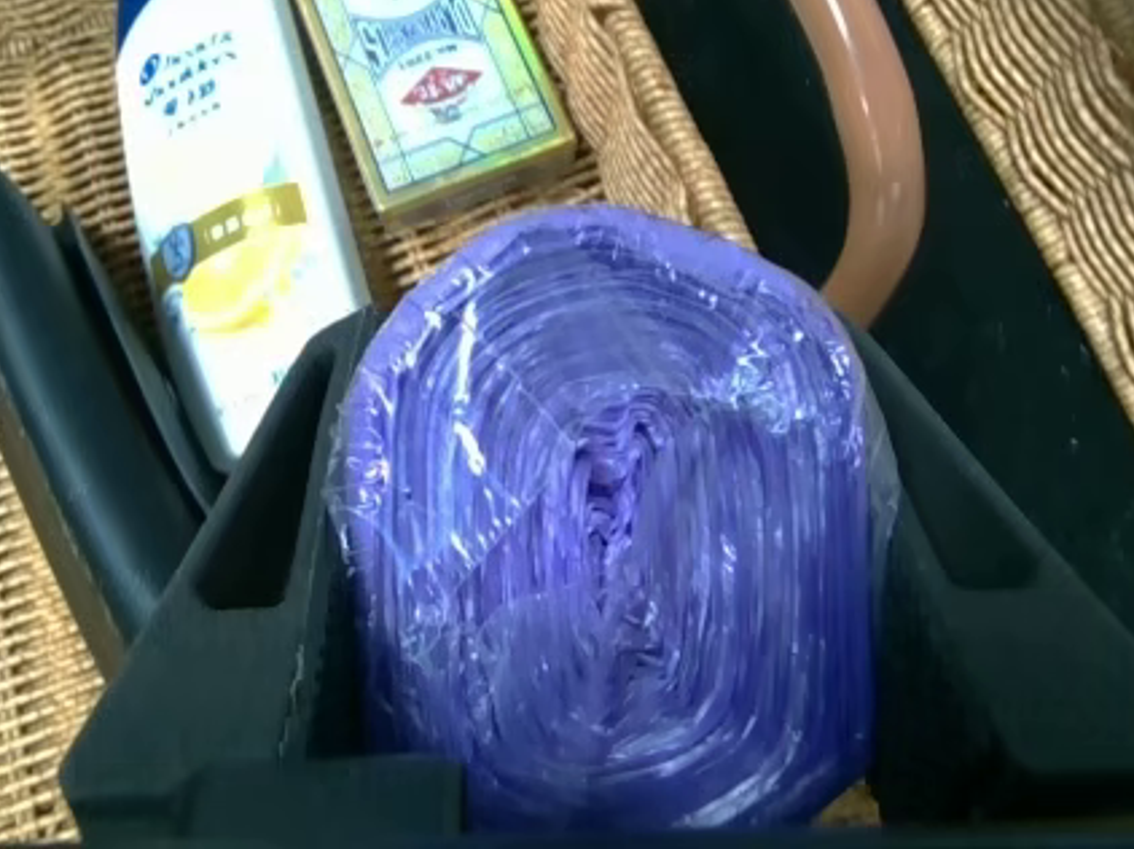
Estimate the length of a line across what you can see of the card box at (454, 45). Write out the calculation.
Real size: about 6.2 cm
Edges: (335, 92), (520, 20)
Size in the image = sqrt((520 - 335)^2 + (92 - 20)^2) = 199 px
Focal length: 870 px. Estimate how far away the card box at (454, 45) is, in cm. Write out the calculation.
Distance = focal length * real size / size in the image = 870 * 6.2 / 199 = 27.1 cm
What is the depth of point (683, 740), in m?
0.074
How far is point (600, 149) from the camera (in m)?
0.259
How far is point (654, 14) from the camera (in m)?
0.290
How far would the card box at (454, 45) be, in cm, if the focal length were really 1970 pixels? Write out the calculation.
Distance = focal length * real size / size in the image = 1970 * 6.2 / 199 = 61.4 cm
